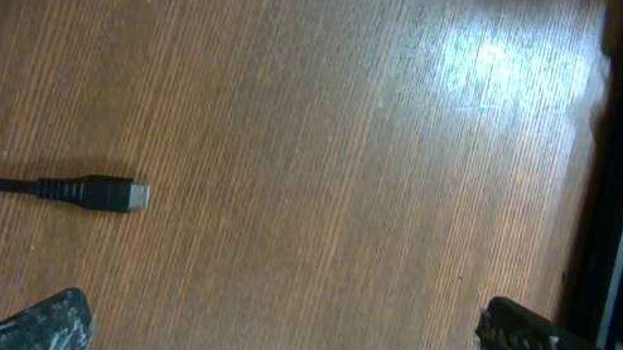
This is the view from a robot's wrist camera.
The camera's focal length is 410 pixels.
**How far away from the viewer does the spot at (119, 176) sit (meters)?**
~0.183 m.

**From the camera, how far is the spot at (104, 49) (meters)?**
~0.179 m.

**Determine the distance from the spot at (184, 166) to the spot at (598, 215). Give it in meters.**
~0.239 m.

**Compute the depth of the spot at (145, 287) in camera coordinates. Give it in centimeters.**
~18.8 cm.

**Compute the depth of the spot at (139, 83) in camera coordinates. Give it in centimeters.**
~18.4 cm.

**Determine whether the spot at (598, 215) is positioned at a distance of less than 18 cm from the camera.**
No.

